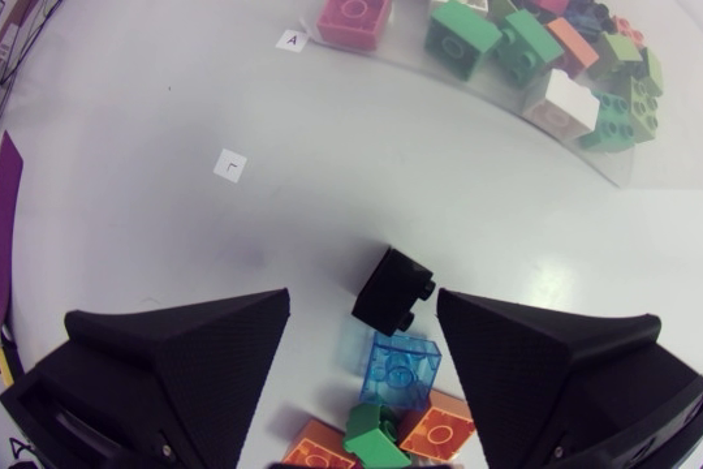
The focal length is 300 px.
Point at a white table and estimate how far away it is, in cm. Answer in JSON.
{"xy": [158, 106], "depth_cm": 15.7}
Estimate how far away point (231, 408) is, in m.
0.07
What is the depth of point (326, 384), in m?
0.14
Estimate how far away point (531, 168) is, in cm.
14.1
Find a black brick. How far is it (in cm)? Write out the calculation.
Pixel: (395, 289)
Edges: (373, 327), (414, 262)
Size in the image = √((414 - 373)² + (327 - 262)²) = 77 px
Actual size ≈ 3.1 cm
Depth = focal length · actual size / size in the image = 300 · 3.1 / 77 = 12.1 cm
